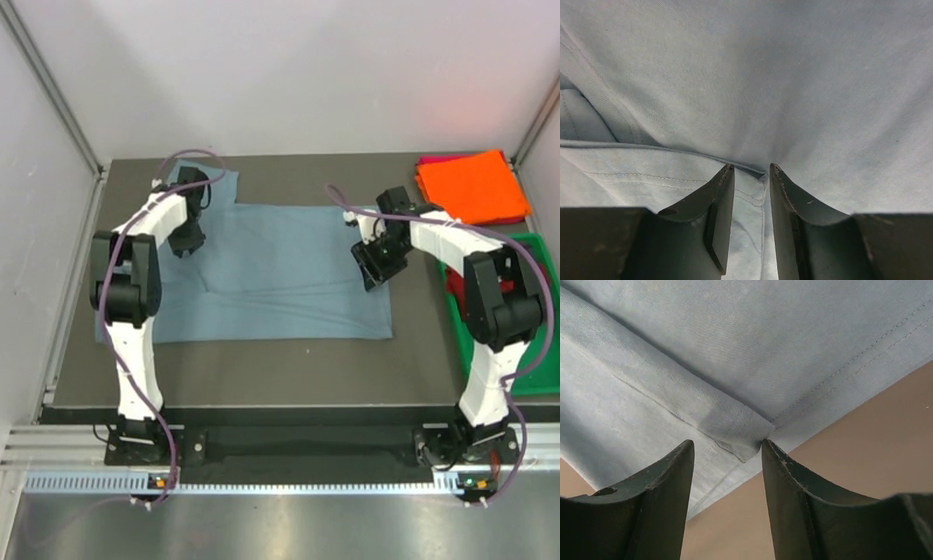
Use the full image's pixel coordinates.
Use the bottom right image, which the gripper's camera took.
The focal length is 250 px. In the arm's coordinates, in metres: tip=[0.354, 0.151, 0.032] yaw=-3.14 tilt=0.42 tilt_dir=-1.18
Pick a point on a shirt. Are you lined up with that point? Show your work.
Shirt: at (740, 428)
Going straight down, the gripper lands at: (730, 434)
Gap right in the image ~ 0.007 m
Gap up in the image ~ 0.005 m
Image right, in the arm's axes = (cos(yaw), sin(yaw)) = (cos(-3.14), sin(-3.14)) = (-1.000, -0.002)
Image up, in the arm's axes = (-sin(yaw), cos(yaw)) = (0.002, -1.000)
Move = gap right * image right + gap up * image up = 0.007 * (-1.000, -0.002) + 0.005 * (0.002, -1.000) = (-0.007, -0.005) m
Goal = tip + move = (0.354, 0.151) + (-0.007, -0.005) = (0.347, 0.146) m
Distance to move = sqrt((-0.007)**2 + (-0.005)**2) = 0.009 m
Lined up (within 0.02 m)? 0.009 < 0.02, so yes
